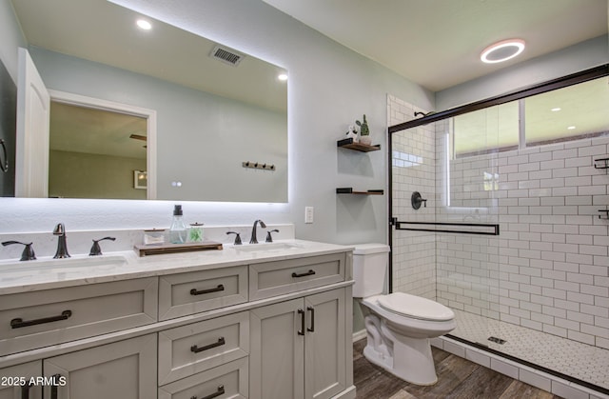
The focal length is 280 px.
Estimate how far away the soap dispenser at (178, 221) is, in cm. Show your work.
Edge pixels: (178, 204), (178, 243)
Real size ≈ 21.1 cm
Size in the image = 243 − 204 = 39 px
Distance = focal length × real size / size in the image = 280 × 21.1 / 39 = 151.5 cm
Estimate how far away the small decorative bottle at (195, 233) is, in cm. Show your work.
Edge pixels: (196, 222), (196, 242)
Real size ≈ 11.1 cm
Size in the image = 242 − 222 = 20 px
Distance = focal length × real size / size in the image = 280 × 11.1 / 20 = 155.4 cm
